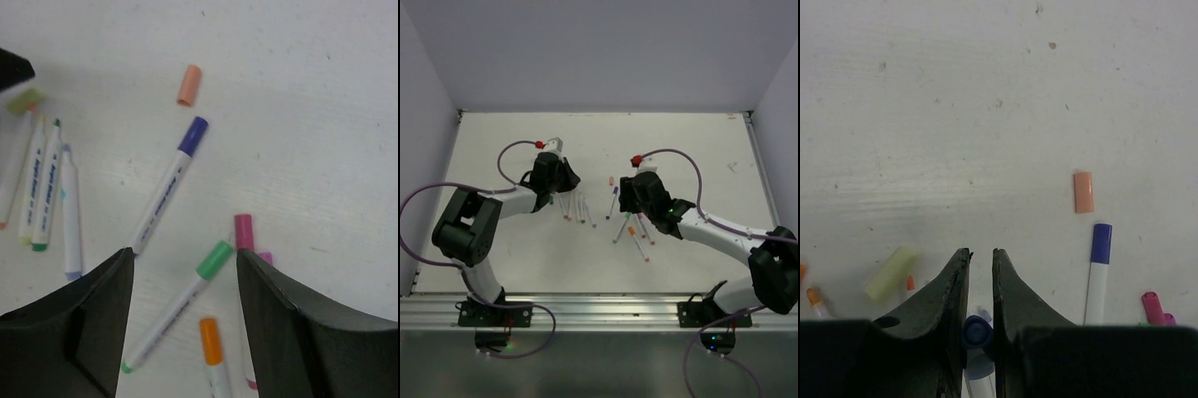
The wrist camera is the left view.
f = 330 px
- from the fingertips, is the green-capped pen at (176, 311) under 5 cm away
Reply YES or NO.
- NO
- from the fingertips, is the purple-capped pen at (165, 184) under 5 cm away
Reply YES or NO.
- NO
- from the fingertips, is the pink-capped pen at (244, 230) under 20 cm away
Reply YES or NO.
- YES
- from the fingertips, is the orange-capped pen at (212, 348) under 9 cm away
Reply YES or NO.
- NO
